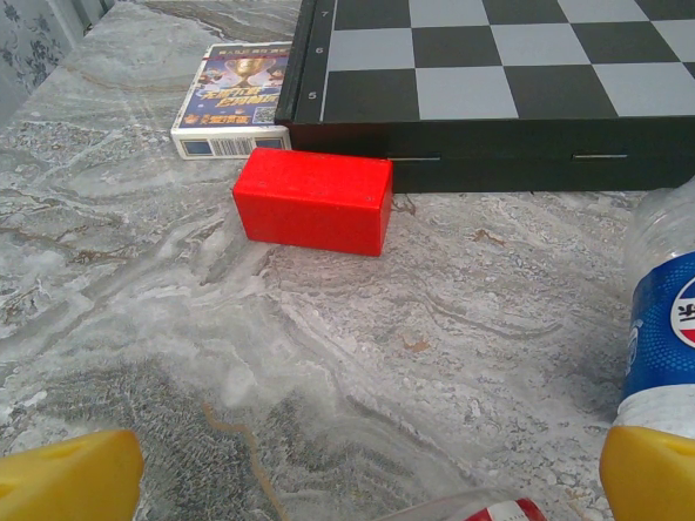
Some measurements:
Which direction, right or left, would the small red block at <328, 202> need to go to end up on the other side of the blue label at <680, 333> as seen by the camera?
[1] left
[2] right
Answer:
2
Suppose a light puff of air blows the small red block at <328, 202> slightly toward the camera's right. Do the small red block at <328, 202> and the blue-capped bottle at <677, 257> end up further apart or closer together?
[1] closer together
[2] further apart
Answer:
1
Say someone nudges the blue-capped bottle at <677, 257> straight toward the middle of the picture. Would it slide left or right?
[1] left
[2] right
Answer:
1
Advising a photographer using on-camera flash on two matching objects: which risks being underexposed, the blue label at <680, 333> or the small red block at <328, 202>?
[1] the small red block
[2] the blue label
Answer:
1
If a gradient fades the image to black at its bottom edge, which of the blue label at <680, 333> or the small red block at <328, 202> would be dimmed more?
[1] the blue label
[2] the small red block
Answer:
1
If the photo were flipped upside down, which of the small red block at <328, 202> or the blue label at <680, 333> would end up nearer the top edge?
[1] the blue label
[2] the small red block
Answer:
1
